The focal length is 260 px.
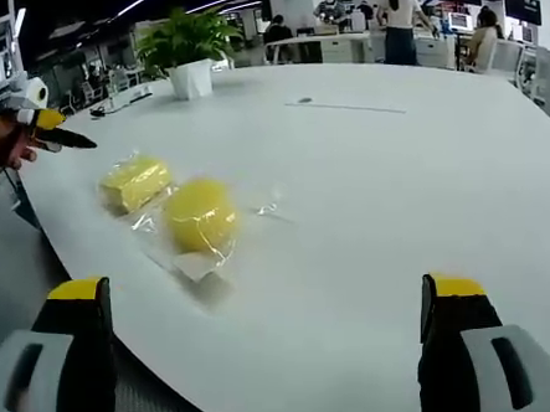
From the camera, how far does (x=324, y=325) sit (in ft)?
0.582

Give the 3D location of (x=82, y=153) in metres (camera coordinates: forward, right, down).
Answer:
(0.586, -0.546, -0.128)

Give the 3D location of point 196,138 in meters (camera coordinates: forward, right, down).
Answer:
(0.519, -0.164, -0.139)

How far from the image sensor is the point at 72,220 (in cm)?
32.4

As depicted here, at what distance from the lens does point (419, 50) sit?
218.3cm

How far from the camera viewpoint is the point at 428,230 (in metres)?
0.231

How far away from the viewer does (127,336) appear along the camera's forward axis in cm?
17.7

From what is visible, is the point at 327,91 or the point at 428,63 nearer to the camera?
the point at 327,91

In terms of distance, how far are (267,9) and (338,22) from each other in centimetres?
189.9

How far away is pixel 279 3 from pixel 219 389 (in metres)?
5.741

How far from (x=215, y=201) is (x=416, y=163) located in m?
0.274

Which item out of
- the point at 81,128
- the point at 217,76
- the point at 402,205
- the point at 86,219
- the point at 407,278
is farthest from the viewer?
the point at 217,76

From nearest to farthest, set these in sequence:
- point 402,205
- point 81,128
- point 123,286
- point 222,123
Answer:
point 123,286 → point 402,205 → point 222,123 → point 81,128

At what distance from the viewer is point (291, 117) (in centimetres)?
54.4

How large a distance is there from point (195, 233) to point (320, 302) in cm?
12.8

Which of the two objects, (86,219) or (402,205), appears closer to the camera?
(402,205)

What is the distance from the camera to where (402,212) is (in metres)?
0.258

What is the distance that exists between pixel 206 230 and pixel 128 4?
6273 millimetres

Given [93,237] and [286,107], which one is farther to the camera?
[286,107]

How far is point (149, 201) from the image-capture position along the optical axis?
1.117 feet

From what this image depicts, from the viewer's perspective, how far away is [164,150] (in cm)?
49.1

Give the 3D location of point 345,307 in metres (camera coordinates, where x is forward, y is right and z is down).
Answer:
(0.188, 0.054, 0.080)

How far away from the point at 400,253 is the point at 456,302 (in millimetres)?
149
